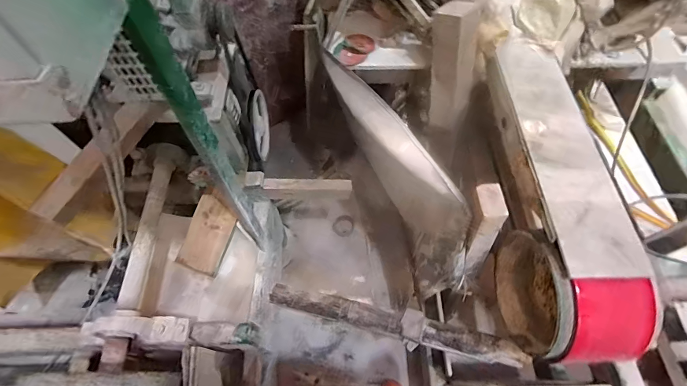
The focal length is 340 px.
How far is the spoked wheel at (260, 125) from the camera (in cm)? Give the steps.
Edge pixels: (255, 89), (264, 162)
Real size ≈ 21.9 cm
Size in the image = √((264 − 255)² + (162 − 89)²) = 74 px
Distance = focal length × real size ÷ size in the image = 340 × 21.9 ÷ 74 = 100.6 cm
